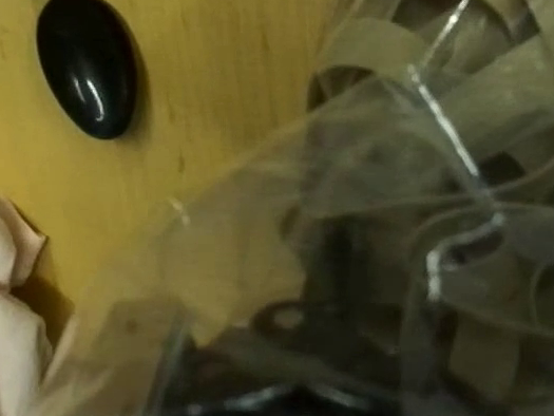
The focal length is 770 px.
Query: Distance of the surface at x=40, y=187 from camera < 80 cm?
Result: yes
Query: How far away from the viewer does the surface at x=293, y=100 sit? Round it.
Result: Somewhere near 31 cm.
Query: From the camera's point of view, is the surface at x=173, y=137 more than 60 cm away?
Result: no
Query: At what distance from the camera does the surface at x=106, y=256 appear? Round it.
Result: Approximately 38 cm.
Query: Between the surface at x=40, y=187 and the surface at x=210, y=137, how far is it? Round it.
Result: 9 cm
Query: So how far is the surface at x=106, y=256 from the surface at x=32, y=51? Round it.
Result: My estimate is 10 cm.
